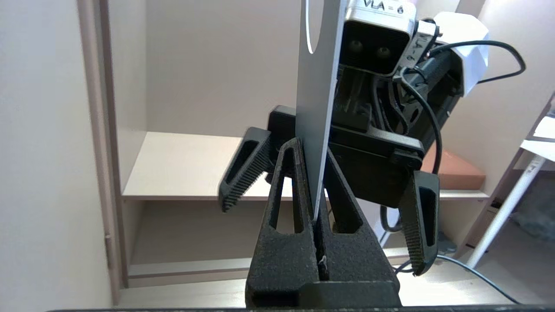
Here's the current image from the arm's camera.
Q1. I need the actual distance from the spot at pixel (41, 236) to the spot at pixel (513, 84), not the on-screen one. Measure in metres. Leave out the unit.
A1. 1.547

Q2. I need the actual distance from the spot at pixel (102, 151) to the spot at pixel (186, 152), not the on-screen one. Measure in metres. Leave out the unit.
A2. 0.422

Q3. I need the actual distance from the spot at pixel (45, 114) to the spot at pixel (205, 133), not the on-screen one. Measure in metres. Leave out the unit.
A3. 0.777

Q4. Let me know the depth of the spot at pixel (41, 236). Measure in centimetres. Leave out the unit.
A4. 43.9

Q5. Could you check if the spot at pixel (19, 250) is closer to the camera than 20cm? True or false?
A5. false

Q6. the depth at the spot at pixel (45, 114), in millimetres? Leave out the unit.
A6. 427

